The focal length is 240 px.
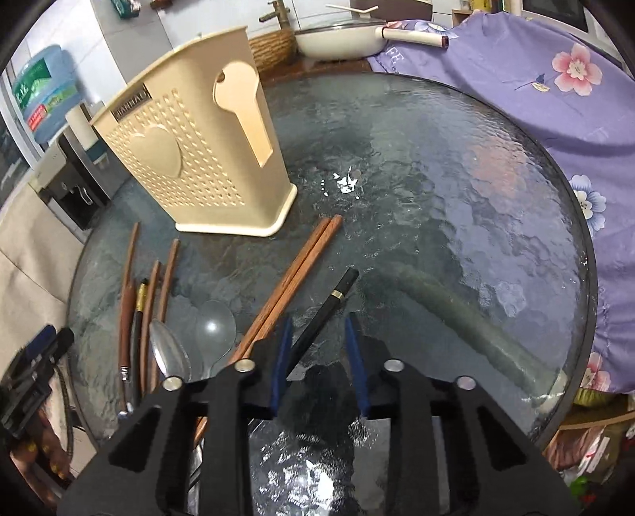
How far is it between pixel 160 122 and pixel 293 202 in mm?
137

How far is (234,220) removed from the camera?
0.198 meters

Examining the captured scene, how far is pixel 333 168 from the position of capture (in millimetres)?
238

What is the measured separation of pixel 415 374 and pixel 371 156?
0.221 m

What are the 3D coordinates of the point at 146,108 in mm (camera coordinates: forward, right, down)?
(104, -108, -93)

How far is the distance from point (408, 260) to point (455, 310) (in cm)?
4.8

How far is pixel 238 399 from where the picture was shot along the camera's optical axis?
0.061 m

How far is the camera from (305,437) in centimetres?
11.2

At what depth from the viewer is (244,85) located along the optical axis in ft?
0.411

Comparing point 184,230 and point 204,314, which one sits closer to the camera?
point 204,314

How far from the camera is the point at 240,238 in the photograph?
20.9 centimetres

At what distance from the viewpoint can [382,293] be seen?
0.154 meters

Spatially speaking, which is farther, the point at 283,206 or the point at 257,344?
the point at 283,206

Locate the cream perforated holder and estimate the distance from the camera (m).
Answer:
(191, 159), 0.142 m

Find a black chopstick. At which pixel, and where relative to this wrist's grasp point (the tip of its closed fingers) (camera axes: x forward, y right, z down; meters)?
(326, 308), offset (0.023, 0.004, -0.004)

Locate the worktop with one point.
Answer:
[457,179]

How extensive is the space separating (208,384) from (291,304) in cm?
9.4

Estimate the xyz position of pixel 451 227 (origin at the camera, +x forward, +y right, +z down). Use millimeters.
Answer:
(169, 104, -23)

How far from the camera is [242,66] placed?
0.380 feet
